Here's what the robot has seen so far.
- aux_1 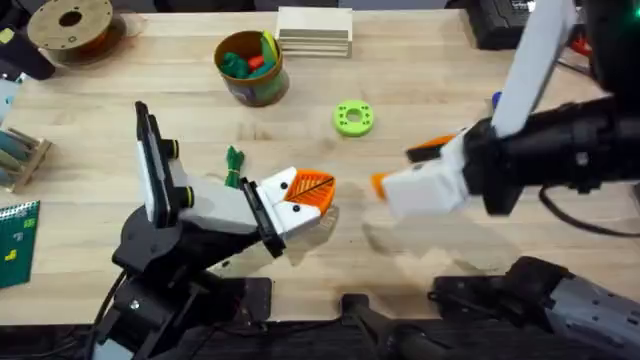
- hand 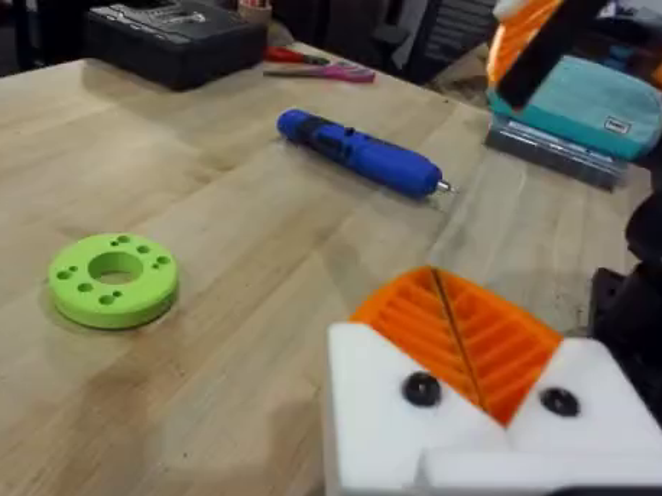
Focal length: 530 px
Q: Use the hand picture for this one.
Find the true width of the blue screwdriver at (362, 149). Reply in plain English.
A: 1.8 inches
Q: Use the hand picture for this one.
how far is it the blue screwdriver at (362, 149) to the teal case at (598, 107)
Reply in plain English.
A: 15.3 inches or so.
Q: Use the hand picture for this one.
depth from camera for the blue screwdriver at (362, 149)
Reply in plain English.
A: Approximately 23.4 inches.
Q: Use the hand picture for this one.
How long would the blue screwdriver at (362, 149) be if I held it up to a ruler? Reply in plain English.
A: That's around 8.6 inches.
